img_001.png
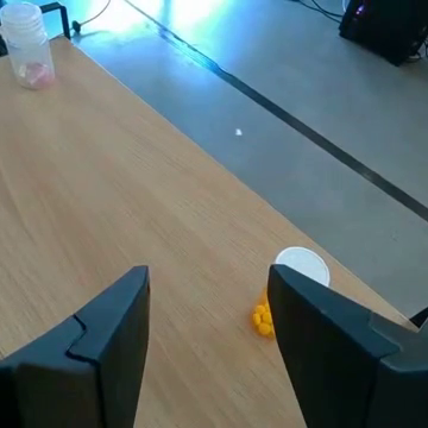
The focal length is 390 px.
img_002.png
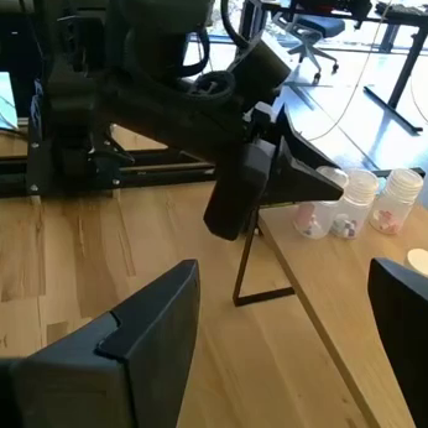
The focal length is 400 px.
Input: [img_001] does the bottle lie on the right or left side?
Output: left
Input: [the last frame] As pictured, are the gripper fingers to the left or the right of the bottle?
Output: left
